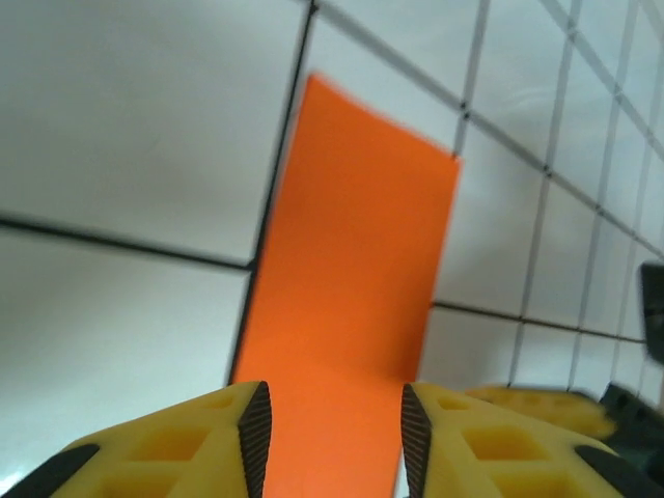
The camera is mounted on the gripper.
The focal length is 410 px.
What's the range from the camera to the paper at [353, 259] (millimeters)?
Approximately 171 mm.
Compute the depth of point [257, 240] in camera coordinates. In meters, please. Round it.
0.14 m or so.
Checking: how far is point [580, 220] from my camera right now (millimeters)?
314 mm, roughly.
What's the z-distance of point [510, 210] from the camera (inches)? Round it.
10 in from the camera.
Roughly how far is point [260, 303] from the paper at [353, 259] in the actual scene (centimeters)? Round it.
They're about 5 cm apart.
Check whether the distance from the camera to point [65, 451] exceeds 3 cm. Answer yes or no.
Yes.
